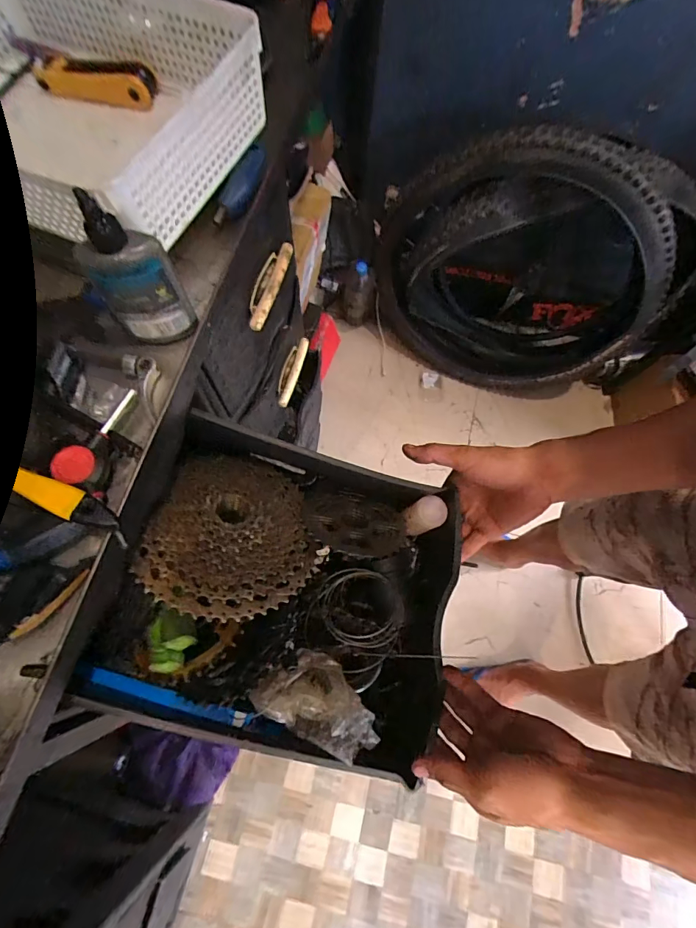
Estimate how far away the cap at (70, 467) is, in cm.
32.2
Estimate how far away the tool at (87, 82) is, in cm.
45.0
